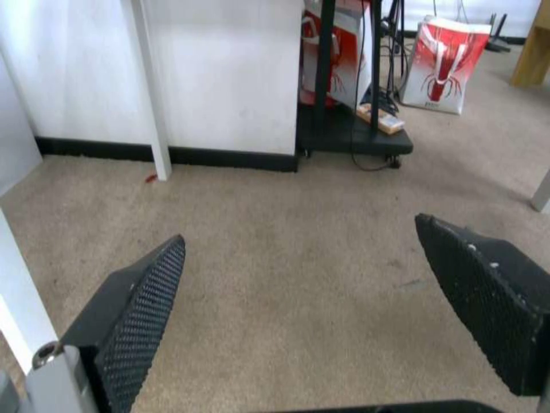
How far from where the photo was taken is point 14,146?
33.65 inches

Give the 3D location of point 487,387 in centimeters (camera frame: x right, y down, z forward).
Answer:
(38.9, 23.8, 50.9)

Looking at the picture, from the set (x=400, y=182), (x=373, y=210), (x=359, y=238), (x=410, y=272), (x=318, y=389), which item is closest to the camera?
(x=318, y=389)

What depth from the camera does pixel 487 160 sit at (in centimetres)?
109.9

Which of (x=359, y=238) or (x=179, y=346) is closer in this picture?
(x=179, y=346)

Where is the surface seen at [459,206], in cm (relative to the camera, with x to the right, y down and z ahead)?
(58.9, -1.9, 88.7)

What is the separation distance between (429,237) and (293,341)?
1.592 ft

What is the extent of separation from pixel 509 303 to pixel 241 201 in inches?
31.33

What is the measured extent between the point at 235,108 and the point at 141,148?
14.08 inches

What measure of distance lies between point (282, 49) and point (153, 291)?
796mm

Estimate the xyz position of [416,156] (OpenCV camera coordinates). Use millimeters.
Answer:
(552, -170, 1086)

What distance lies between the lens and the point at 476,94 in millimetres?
1639

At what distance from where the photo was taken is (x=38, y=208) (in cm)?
79.4

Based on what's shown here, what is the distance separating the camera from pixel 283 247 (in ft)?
2.38

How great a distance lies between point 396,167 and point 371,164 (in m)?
0.09

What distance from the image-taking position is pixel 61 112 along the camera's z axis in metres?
0.91

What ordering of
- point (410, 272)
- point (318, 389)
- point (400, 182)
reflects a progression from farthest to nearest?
point (400, 182)
point (410, 272)
point (318, 389)

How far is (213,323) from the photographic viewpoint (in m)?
0.57

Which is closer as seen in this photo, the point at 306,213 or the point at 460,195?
the point at 306,213

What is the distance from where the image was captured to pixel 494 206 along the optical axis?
2.937ft

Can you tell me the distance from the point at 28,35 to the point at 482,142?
1.70m

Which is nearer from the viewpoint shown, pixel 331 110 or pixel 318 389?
pixel 318 389

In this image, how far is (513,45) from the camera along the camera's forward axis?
2604mm
